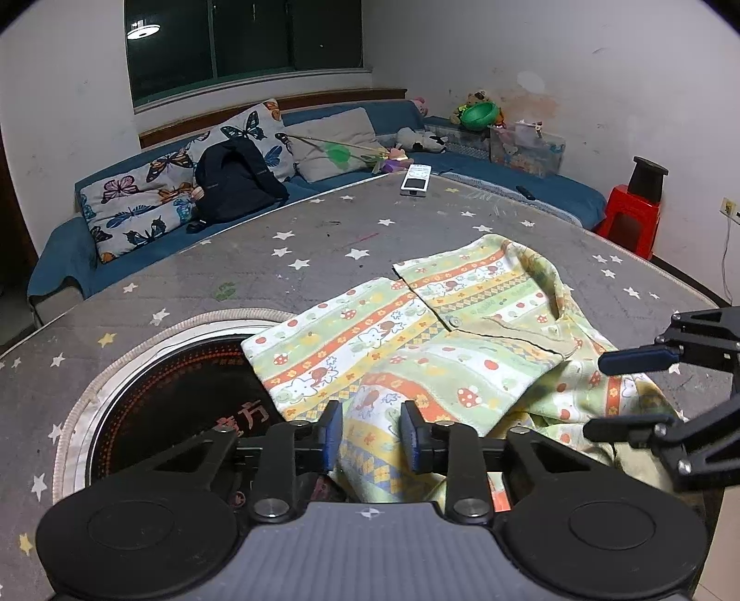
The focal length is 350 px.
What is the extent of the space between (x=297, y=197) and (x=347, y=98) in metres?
1.279

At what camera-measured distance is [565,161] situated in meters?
1.671

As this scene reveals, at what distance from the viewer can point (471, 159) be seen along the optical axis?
1880 millimetres

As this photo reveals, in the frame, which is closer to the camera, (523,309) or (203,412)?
(203,412)

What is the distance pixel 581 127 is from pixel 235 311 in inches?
82.56

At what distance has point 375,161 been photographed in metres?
1.720

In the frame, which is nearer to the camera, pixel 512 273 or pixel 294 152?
pixel 512 273

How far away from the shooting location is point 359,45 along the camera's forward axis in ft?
7.675

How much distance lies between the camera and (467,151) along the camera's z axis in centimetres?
199.5

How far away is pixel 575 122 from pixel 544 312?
1937mm

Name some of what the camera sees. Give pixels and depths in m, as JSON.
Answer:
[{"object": "round black cooktop", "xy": [176, 398], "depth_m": 0.254}, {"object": "red stool", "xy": [632, 217], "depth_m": 1.254}, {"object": "blue sofa", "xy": [532, 180], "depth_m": 1.604}, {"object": "white remote", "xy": [416, 178], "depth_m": 0.602}, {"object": "dark backpack", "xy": [236, 178], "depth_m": 1.274}, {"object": "grey star-patterned table cover", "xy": [231, 264], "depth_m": 0.407}]

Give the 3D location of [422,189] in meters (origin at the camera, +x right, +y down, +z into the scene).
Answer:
(0.085, -0.235, 0.560)

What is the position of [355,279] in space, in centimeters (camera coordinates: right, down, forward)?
(-1.9, -4.8, 36.7)

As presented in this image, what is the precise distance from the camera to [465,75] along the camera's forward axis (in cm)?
186.2

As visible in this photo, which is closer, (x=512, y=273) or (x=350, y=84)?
(x=512, y=273)

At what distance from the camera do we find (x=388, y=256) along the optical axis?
405 mm

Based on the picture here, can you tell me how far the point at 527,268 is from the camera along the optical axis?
0.359 metres

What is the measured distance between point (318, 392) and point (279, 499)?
19.1 cm
